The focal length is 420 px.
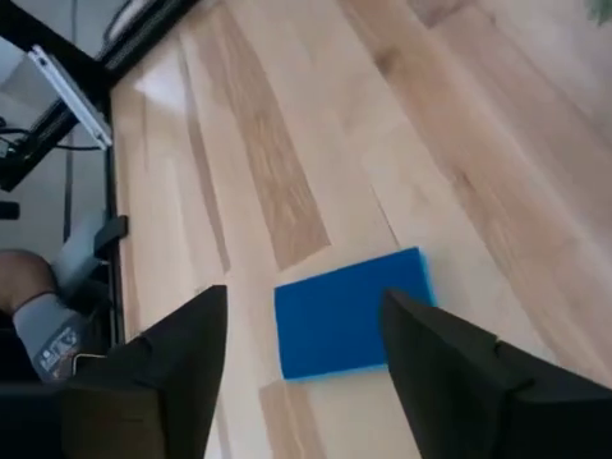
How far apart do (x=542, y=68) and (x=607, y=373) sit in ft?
0.58

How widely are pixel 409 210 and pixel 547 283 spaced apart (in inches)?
3.49

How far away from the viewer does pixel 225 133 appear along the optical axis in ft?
1.35

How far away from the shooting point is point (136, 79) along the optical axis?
55.9cm

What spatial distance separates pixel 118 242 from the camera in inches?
17.86

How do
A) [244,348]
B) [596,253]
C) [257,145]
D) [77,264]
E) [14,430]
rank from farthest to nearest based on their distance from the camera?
[77,264] → [257,145] → [244,348] → [596,253] → [14,430]

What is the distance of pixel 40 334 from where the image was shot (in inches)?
19.34

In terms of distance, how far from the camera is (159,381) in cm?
5.9

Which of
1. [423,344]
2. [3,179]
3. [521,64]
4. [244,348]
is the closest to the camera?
[423,344]

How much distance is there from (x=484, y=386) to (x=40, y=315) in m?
0.59

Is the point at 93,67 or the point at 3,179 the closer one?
the point at 93,67

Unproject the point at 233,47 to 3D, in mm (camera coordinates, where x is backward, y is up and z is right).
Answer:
(-455, 201, -81)

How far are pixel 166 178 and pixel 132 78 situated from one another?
223mm

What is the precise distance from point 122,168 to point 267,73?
0.750 feet

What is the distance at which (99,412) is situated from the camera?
4.1cm

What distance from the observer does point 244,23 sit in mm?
459

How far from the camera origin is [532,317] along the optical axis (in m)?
0.23

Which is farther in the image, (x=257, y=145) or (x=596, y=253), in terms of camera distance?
(x=257, y=145)

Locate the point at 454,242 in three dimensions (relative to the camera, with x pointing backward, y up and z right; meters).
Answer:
(-0.260, -0.008, 0.088)

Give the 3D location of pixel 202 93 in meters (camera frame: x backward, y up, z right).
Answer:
(-0.458, 0.152, -0.117)

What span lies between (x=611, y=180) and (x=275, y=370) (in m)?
0.23

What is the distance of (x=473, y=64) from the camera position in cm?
29.3

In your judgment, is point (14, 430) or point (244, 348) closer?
point (14, 430)
